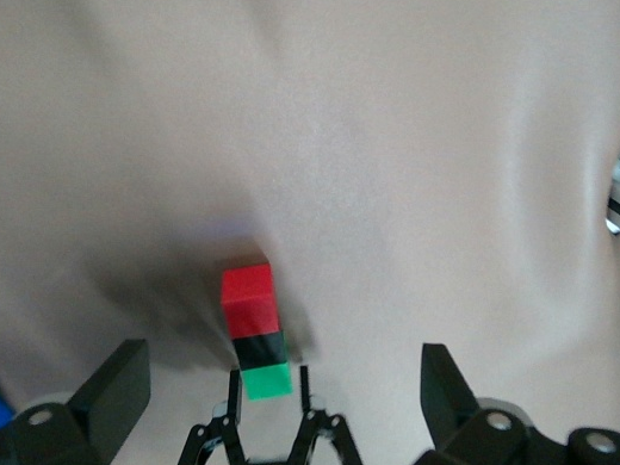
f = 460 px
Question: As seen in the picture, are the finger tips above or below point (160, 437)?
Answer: Above

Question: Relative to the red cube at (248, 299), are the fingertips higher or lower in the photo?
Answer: Lower

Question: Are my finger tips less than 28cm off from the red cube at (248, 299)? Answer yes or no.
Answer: Yes

